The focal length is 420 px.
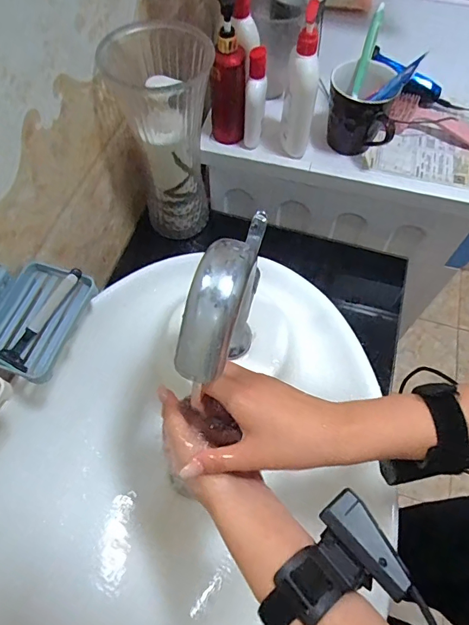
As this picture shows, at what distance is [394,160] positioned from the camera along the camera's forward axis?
26.03 inches

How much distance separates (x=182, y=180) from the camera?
2.065ft

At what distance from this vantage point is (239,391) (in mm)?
326

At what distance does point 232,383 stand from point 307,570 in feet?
0.449

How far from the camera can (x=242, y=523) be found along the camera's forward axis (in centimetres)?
30.5

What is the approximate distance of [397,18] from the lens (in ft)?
3.111

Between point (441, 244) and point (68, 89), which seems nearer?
point (68, 89)

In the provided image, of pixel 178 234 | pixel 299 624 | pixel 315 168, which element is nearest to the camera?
pixel 299 624

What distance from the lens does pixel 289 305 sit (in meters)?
0.523

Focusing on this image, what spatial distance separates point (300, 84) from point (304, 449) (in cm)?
48.5

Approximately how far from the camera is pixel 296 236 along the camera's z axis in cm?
75.5

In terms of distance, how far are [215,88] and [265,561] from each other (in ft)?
1.925

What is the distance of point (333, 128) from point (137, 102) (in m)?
0.303

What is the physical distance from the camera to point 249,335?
0.497 meters

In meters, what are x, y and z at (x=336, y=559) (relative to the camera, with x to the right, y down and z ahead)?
(0.070, 0.169, 0.291)

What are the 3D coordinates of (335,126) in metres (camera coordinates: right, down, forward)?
(0.152, -0.281, 0.641)

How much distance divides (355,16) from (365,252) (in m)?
0.481

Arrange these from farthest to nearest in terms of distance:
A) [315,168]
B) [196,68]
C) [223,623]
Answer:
[315,168] → [196,68] → [223,623]

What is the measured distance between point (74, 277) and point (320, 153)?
1.404 ft

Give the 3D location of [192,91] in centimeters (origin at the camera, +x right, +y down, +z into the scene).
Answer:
(-5.1, -26.8, 51.4)

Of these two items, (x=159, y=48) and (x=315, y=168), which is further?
(x=315, y=168)

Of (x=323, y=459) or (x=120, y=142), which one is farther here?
(x=120, y=142)

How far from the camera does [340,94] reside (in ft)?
1.937
